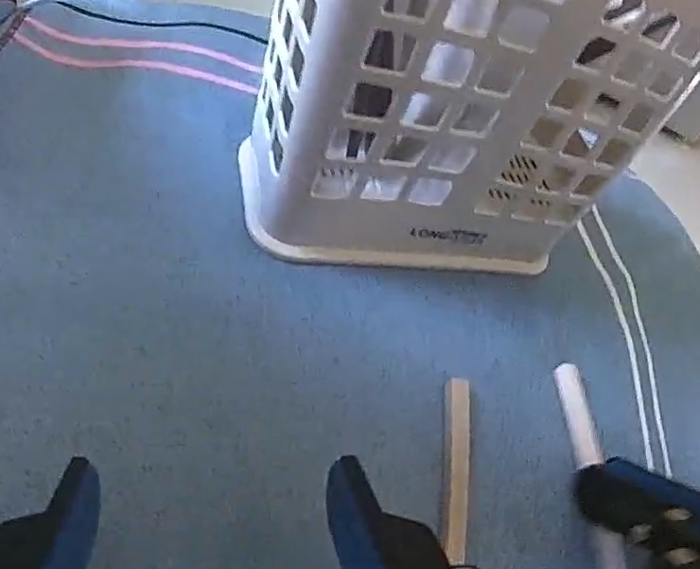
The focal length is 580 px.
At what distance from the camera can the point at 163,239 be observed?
0.625 ft

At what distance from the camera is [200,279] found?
0.187 m

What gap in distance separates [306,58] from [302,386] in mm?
97

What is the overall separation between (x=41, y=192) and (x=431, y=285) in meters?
0.146

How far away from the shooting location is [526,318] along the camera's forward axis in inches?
8.96

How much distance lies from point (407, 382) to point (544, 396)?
0.189 feet

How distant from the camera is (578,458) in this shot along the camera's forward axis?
19.7 centimetres

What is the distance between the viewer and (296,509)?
6.06 inches

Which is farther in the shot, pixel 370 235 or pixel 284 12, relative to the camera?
pixel 370 235

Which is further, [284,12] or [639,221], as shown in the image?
[639,221]

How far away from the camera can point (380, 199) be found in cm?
19.4

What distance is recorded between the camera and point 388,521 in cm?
9.8

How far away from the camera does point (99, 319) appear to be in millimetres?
163

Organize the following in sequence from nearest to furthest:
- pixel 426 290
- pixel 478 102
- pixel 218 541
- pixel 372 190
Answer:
pixel 218 541
pixel 478 102
pixel 372 190
pixel 426 290

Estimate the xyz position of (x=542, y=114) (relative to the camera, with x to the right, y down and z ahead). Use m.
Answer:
(0.062, -0.053, 0.170)

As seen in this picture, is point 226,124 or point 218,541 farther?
point 226,124

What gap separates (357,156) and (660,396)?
0.554 feet

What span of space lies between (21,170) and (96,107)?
0.155 ft

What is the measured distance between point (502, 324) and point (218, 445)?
12.0 centimetres

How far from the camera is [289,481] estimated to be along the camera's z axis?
0.158m

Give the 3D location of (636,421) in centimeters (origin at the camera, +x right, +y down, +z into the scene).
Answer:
(12.1, 5.2, 21.6)

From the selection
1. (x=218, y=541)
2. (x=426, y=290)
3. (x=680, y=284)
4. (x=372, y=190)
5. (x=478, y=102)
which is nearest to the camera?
(x=218, y=541)

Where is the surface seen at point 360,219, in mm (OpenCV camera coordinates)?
(4, -22, 200)
